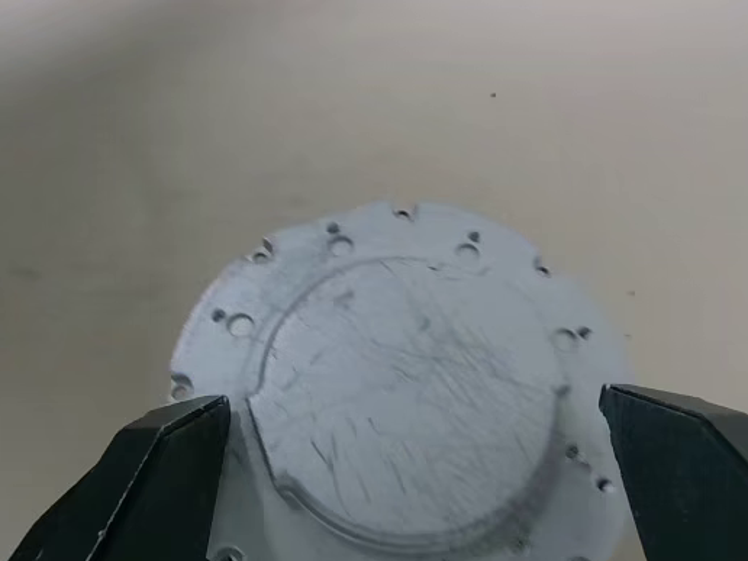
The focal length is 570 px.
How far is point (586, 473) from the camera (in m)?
0.10
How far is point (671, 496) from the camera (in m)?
0.08
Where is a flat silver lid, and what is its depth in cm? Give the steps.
Pixel: (400, 437)
Edge pixels: (231, 435), (610, 439)
Apparent size = √((610 − 231)² + (439 − 435)²) = 379 px
True size ≈ 6.6 cm
Distance = focal length × true size / apparent size = 570 × 6.6 / 379 = 9.9 cm
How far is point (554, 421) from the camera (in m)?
0.10
